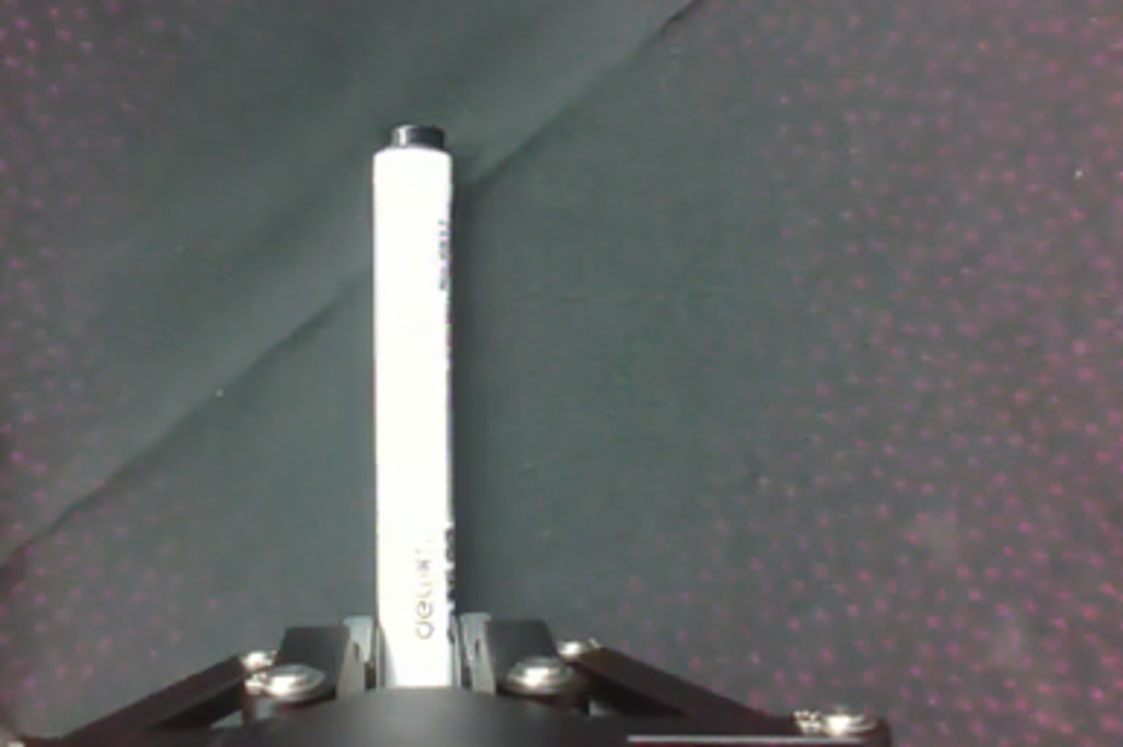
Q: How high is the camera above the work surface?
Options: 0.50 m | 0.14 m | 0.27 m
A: 0.27 m
